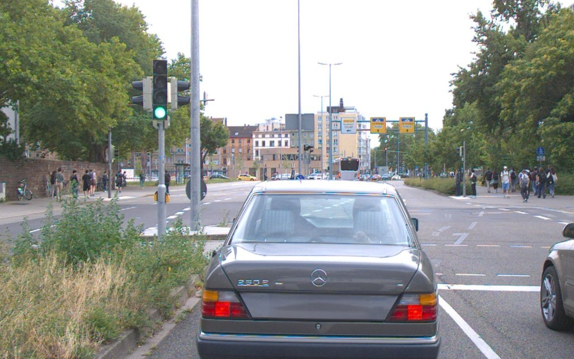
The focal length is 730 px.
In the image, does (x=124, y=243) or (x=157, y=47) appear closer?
(x=124, y=243)

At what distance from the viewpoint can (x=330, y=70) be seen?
76483 mm

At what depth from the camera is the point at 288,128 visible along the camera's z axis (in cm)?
4421

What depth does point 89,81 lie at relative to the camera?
37943 mm

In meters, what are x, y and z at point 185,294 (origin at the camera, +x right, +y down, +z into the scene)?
(-1.07, 1.15, 7.86)

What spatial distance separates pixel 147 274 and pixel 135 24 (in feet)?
222

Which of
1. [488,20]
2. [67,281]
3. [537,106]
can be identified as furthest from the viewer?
[488,20]

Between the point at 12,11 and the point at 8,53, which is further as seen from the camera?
the point at 12,11

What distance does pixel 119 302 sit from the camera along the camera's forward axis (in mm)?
6762

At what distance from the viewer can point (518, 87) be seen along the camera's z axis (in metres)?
52.5

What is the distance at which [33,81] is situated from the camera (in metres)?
35.4

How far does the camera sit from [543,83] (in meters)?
52.2

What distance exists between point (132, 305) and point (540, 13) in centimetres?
7005

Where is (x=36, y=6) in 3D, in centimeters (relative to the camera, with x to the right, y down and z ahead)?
(-1355, -896, 4084)

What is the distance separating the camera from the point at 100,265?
8.04 metres

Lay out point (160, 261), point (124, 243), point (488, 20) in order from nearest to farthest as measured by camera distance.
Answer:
point (160, 261), point (124, 243), point (488, 20)

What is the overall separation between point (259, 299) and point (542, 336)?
11.9ft

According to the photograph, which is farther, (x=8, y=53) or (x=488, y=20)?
(x=488, y=20)

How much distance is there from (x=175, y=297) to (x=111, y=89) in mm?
32610

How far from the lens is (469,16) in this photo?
6896 cm

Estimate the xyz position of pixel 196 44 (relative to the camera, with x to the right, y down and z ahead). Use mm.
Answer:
(-2157, -3086, 17788)

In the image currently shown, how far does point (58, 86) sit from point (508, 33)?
4739 centimetres

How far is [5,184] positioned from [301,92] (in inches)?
672
